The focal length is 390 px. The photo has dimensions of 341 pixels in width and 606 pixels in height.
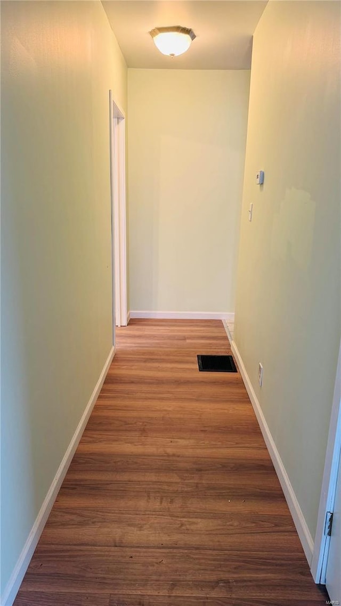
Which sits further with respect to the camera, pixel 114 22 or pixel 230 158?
pixel 230 158

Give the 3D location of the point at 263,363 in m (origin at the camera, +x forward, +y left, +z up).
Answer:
(2.37, -0.56, -0.37)

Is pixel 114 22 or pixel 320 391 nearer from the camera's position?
pixel 320 391

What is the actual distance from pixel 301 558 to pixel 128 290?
3140 mm

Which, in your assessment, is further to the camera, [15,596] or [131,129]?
[131,129]

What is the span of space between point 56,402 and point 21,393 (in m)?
0.44

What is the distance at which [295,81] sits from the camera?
183cm

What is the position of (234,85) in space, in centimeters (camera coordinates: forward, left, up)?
(387, -64, 216)

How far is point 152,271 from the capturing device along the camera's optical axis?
4.31m

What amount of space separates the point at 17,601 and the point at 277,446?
4.23 feet

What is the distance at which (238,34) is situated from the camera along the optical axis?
293cm

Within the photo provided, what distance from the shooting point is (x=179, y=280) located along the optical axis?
171 inches

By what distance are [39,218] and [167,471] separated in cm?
136

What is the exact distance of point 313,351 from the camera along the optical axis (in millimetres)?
1521

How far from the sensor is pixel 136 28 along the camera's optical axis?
2881 millimetres

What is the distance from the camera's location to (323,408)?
4.64 ft

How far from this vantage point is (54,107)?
1616 millimetres

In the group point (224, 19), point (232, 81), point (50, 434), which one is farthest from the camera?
point (232, 81)

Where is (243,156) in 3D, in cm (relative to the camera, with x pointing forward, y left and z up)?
(403, -75, 151)

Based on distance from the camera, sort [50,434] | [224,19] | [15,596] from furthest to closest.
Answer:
[224,19], [50,434], [15,596]

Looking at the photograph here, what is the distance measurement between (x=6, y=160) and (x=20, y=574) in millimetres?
1402

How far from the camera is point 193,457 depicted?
2086 millimetres

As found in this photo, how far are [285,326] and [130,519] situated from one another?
112 cm
